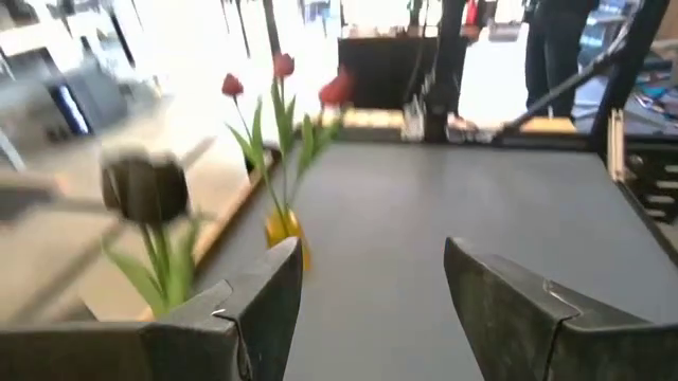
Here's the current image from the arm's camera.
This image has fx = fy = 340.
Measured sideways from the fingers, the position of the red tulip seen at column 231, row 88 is 16.8cm left.
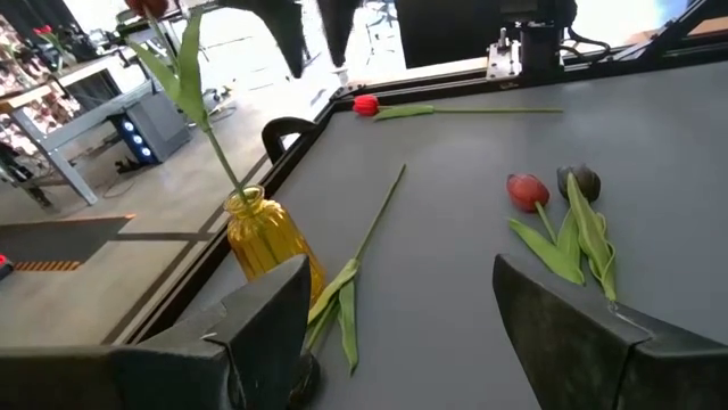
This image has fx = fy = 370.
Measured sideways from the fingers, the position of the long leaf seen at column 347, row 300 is 2.9cm left.
